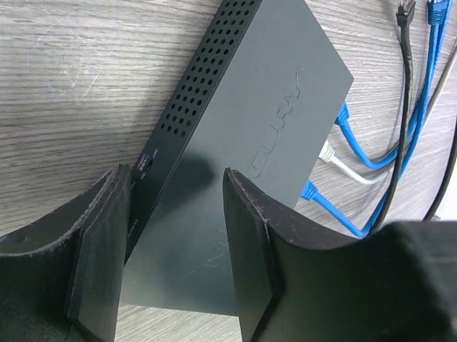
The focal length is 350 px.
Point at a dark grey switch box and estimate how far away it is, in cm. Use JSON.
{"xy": [252, 108], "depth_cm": 15.6}
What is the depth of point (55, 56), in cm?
12.2
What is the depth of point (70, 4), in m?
0.120
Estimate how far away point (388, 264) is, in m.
0.038
